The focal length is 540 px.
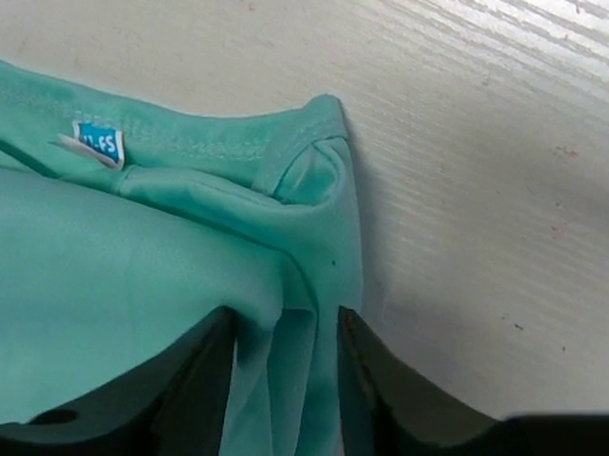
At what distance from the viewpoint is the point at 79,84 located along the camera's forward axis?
19.5 centimetres

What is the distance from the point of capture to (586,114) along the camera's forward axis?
0.142m

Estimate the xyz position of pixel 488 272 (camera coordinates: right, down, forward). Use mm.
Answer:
(55, 13, 159)

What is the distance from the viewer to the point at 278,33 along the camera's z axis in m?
0.167

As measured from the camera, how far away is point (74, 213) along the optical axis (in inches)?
6.60

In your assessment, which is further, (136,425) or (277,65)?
(277,65)

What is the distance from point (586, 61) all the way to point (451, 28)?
0.036 metres

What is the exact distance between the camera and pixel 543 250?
0.152 m

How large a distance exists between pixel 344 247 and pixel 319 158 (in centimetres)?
2.6

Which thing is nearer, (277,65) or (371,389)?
(371,389)

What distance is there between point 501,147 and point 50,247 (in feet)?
0.454

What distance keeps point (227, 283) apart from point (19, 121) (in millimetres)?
116

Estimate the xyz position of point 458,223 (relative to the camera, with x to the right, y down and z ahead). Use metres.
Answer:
(0.045, -0.001, 0.159)

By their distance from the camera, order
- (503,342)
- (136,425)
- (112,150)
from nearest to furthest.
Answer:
(136,425) → (503,342) → (112,150)

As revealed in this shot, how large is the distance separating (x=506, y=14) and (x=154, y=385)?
12.6 cm

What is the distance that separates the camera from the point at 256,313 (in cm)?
14.7

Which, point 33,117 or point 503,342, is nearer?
point 503,342

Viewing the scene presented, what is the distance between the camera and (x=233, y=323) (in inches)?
5.40

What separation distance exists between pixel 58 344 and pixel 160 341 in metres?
0.045

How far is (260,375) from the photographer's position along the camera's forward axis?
15.5cm

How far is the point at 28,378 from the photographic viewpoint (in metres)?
0.191

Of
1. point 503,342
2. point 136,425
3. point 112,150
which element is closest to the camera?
point 136,425

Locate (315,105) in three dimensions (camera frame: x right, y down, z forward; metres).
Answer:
(0.003, -0.037, 0.164)
